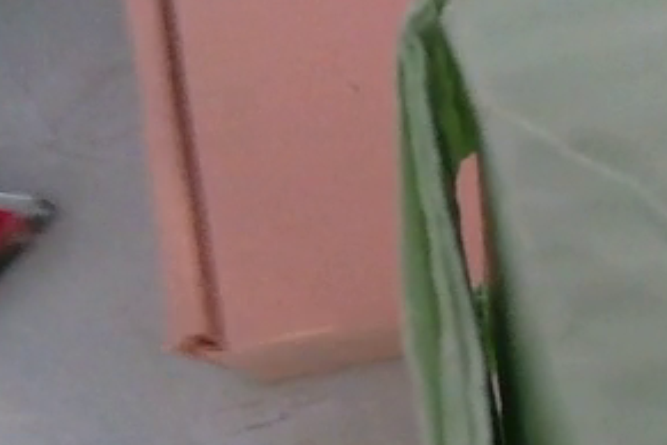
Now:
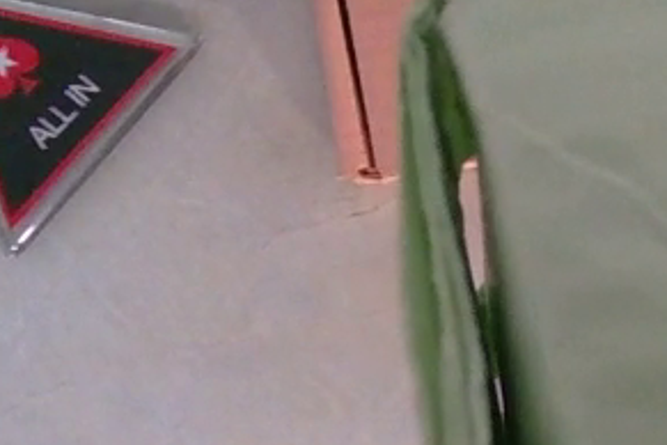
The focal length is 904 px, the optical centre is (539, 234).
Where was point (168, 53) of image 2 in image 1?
[2, 222]
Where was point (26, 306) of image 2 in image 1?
out of view
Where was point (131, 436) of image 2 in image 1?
out of view
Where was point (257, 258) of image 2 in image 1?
out of view
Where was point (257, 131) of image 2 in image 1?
[126, 321]
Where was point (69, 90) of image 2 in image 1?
out of view
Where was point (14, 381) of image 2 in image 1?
out of view
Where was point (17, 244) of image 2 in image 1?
out of view
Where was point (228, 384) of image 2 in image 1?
out of view
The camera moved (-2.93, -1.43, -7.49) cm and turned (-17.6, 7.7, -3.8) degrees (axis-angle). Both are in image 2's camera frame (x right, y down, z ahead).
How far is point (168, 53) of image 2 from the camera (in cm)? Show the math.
In image 1: (2, 222)
Lens distortion: small
With the camera's turn undone = (2, 222) rotated by (17.6, -7.7, 3.8) degrees = (-209, -130)
Shift in x = -209 - 168 = -377 px
Pixels from centre = -209 - 539 = -748 px
Depth = (focal length × move right - pixels from centre × move ahead) / shift = (904 × (-2.93) - (-748) × (-7.49)) / (-377) = (-2648.72 - 5602.52) / (-377) = -8251.24 / (-377) = 21.9 cm
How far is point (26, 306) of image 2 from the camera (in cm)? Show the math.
In image 1: out of view, so can't triangulate
Estimated depth ≈ 22.3 cm
